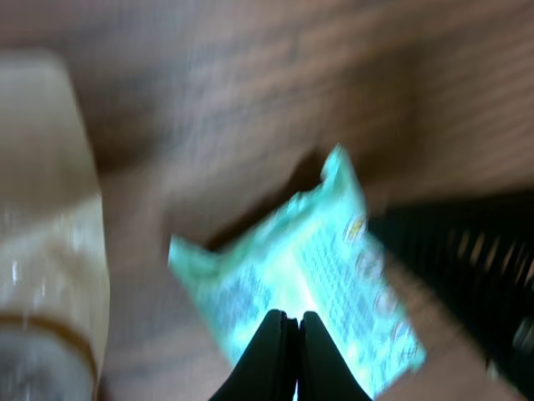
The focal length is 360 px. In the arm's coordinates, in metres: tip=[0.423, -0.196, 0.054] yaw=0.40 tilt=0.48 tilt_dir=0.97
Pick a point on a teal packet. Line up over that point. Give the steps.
Teal packet: pixel (303, 265)
Spot straight below the gripper: (240, 268)
Error right in the image: about 0.027 m
Error up in the image: about -0.003 m
Image right, in the arm's axes = (cos(yaw), sin(yaw)) = (cos(0.40), sin(0.40)) = (0.921, 0.389)
Image up, in the arm's axes = (-sin(yaw), cos(yaw)) = (-0.389, 0.921)
Move = error right * image right + error up * image up = 0.027 * (0.921, 0.389) + (-0.003) * (-0.389, 0.921) = (0.026, 0.008) m
Goal = tip + move = (0.423, -0.196) + (0.026, 0.008) = (0.449, -0.188) m
Distance to move = sqrt(0.026^2 + 0.008^2) = 0.027 m
Already lined up (within 0.02 m)? 0.027 >= 0.02, so no
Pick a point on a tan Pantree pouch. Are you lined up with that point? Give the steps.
Tan Pantree pouch: pixel (20, 276)
Spot straight below the gripper: (240, 268)
Error right in the image: about -0.069 m
Error up in the image: about 0.007 m (measured in the arm's xy plane; from this camera angle, the point appears below the landing spot)
Image right, in the arm's axes = (cos(yaw), sin(yaw)) = (cos(0.40), sin(0.40)) = (0.921, 0.389)
Image up, in the arm's axes = (-sin(yaw), cos(yaw)) = (-0.389, 0.921)
Move = error right * image right + error up * image up = -0.069 * (0.921, 0.389) + 0.007 * (-0.389, 0.921) = (-0.066, -0.020) m
Goal = tip + move = (0.423, -0.196) + (-0.066, -0.020) = (0.357, -0.216) m
Distance to move = sqrt((-0.066)^2 + (-0.020)^2) = 0.069 m
Lined up (within 0.02 m)? 0.069 >= 0.02, so no
